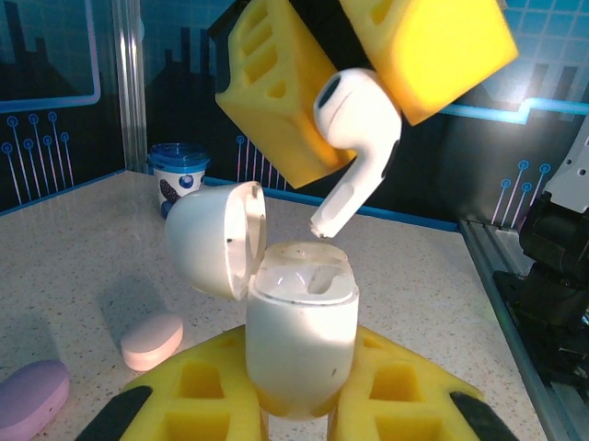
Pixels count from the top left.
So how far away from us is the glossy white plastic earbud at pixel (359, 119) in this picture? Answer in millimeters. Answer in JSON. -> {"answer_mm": 60}
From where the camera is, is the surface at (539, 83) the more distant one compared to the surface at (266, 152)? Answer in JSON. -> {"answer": true}
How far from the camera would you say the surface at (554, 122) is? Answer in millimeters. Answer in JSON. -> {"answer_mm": 616}
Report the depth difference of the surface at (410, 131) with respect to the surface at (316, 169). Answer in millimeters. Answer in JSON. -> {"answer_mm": 603}
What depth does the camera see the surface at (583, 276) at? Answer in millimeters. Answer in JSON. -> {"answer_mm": 351}
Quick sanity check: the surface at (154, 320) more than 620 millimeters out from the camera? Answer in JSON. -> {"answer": false}
